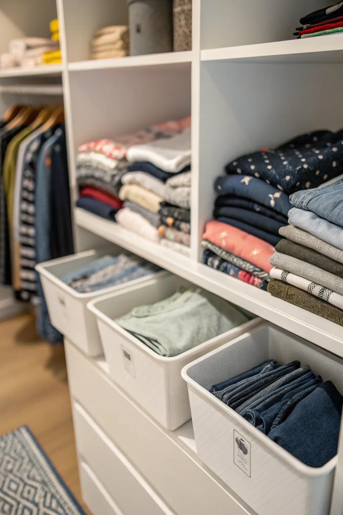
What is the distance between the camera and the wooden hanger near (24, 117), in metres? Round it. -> 2.5 m
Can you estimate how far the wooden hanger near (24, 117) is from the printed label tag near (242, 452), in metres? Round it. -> 1.7 m
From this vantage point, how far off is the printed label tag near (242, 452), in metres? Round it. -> 1.2 m
